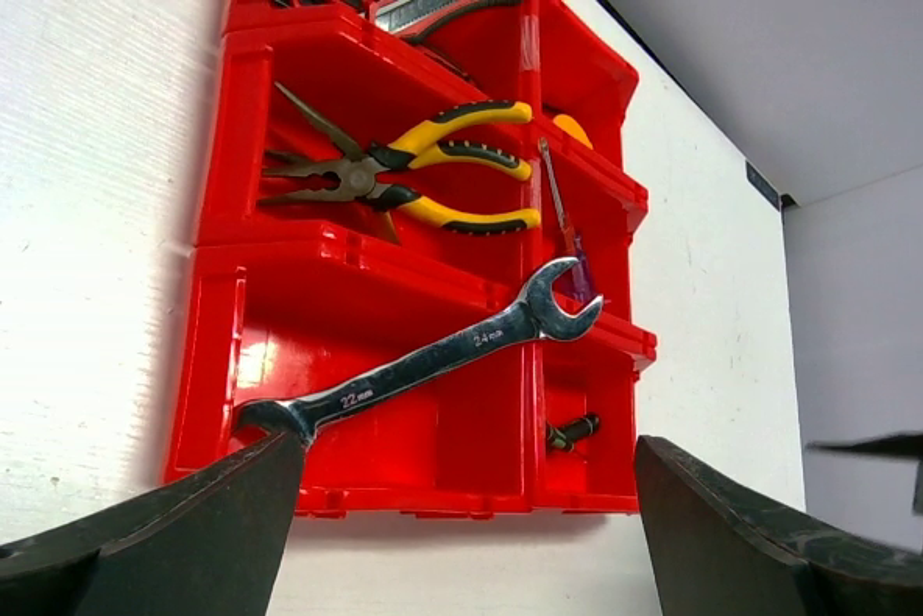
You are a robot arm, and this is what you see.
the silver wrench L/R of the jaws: right
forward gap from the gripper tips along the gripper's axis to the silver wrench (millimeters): 165
